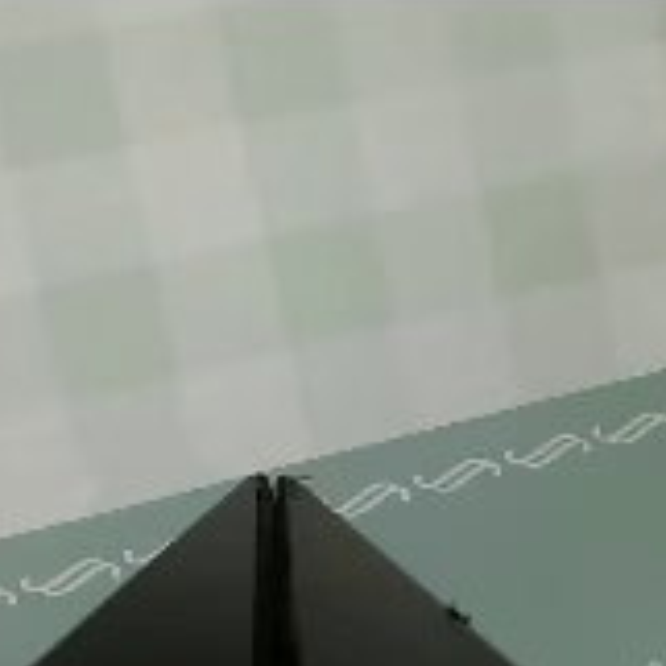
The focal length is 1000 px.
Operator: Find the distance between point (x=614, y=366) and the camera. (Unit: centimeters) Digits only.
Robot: 37.4
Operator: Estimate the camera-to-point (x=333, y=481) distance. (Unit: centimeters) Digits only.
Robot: 35.0
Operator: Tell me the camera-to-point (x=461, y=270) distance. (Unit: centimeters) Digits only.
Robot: 36.0
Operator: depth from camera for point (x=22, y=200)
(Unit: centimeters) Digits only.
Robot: 32.6
